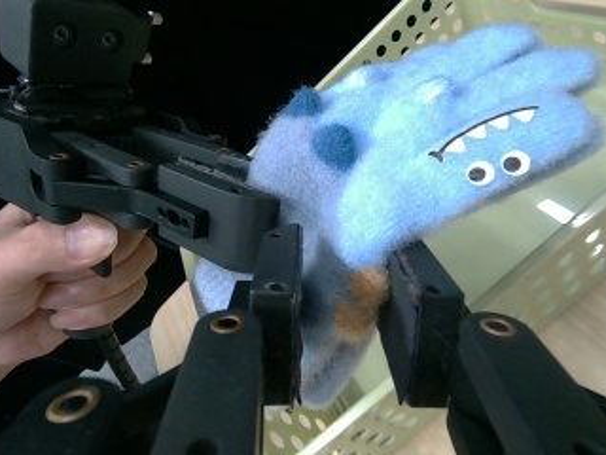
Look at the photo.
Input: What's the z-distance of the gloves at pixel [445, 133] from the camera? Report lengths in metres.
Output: About 0.085 m
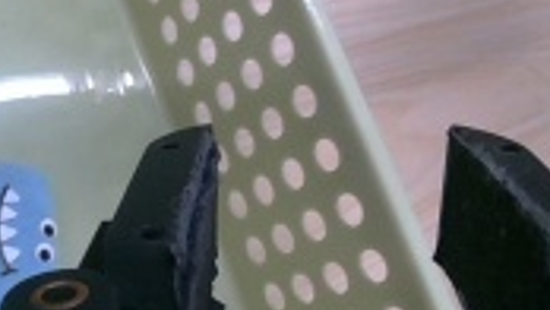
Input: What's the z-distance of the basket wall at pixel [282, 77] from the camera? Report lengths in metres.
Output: About 0.183 m
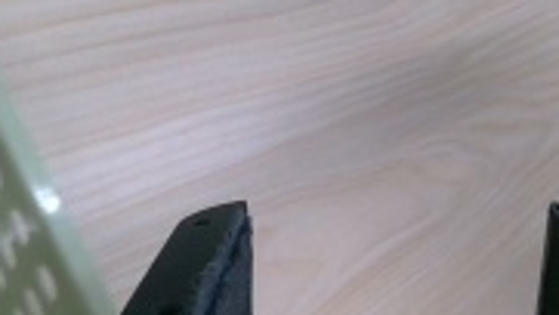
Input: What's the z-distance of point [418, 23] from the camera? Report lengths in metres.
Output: About 0.383 m
